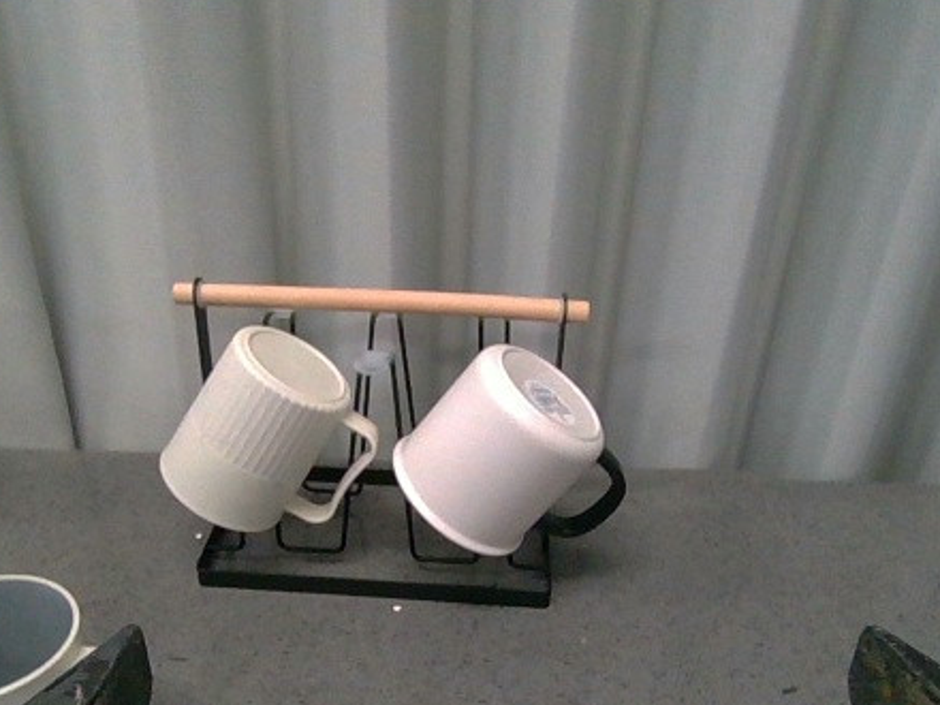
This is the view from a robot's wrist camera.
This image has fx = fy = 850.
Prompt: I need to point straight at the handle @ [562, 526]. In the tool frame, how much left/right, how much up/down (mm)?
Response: It's 81 millimeters right and 227 millimeters down.

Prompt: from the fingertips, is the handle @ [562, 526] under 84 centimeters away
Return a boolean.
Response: True

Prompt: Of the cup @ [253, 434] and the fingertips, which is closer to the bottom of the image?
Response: The fingertips are closer to the bottom edge than the cup @ [253, 434].

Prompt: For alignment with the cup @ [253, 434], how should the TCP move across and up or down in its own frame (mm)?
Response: The gripper should go 97 millimeters left and 153 millimeters down.

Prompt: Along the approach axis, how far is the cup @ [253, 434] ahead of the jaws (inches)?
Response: 13.1 inches or so.

